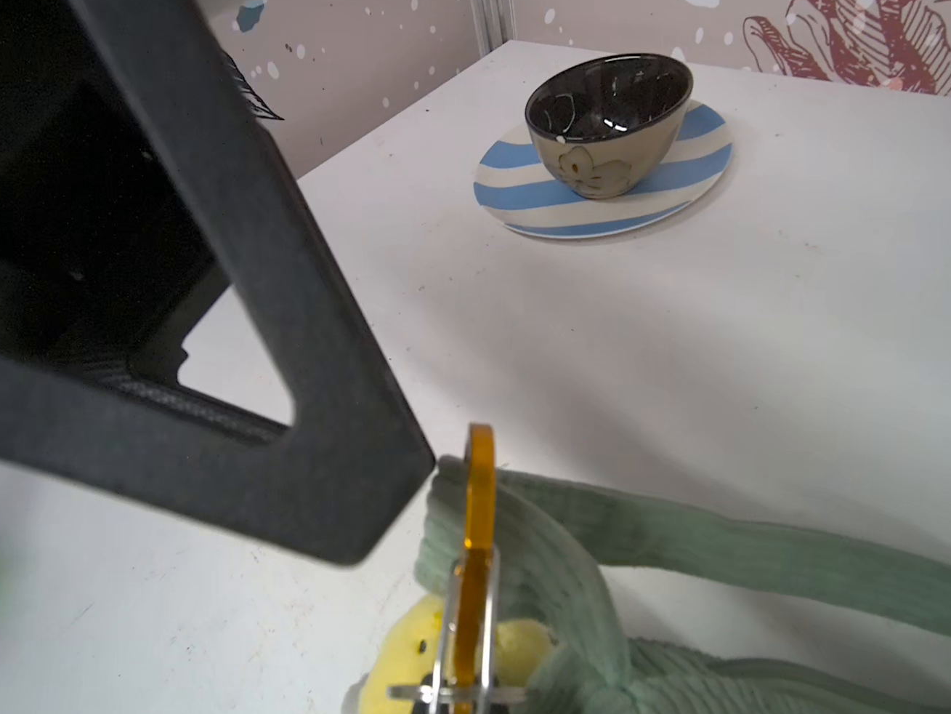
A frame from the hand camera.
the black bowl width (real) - 107 millimeters
